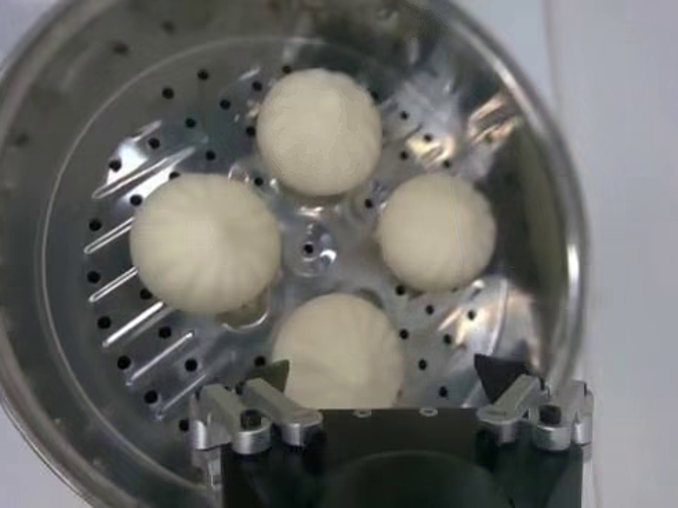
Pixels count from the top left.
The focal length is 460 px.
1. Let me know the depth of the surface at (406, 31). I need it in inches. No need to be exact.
11
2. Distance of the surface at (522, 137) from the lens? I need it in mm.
268
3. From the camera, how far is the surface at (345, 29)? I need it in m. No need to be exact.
0.30
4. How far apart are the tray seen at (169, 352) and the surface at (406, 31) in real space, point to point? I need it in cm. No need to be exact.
24
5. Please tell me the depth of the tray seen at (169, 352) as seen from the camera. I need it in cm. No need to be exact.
25
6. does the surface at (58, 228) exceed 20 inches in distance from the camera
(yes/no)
No.
